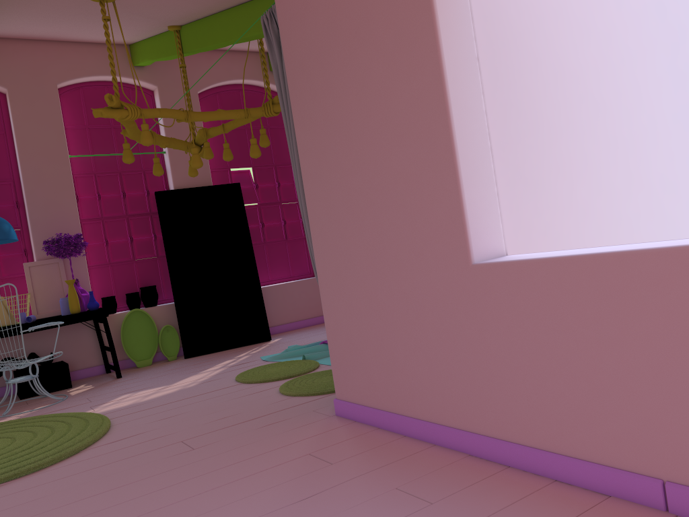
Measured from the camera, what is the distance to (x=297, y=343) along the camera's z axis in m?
7.41

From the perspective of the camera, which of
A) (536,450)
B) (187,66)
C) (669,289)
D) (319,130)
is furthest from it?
(187,66)

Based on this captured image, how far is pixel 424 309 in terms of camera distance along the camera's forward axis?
120 inches

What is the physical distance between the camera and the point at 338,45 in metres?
3.35

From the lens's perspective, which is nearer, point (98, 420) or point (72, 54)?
point (98, 420)

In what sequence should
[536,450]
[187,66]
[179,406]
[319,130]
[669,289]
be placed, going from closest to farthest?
[669,289], [536,450], [319,130], [179,406], [187,66]

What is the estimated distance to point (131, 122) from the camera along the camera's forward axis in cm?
506

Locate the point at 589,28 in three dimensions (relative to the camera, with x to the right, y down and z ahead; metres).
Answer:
(1.41, -1.37, 3.44)

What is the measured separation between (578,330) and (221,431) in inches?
101

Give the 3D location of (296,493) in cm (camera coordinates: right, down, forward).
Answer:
(-22, 105, 276)

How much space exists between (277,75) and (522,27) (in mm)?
1720

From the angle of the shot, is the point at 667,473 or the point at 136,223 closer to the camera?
the point at 667,473

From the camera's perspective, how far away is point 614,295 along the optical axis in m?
2.15

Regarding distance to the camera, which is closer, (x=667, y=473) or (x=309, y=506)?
(x=667, y=473)

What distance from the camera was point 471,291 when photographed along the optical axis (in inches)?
109

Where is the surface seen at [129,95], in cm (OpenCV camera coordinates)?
(-287, -226, 797)

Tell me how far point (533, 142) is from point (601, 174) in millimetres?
593

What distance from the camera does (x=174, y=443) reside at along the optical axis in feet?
12.7

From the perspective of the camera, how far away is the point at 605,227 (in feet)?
11.2

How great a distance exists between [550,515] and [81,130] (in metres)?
7.30

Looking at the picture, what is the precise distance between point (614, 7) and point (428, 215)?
75.0 inches

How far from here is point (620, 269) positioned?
2.12m

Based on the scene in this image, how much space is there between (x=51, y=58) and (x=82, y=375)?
153 inches
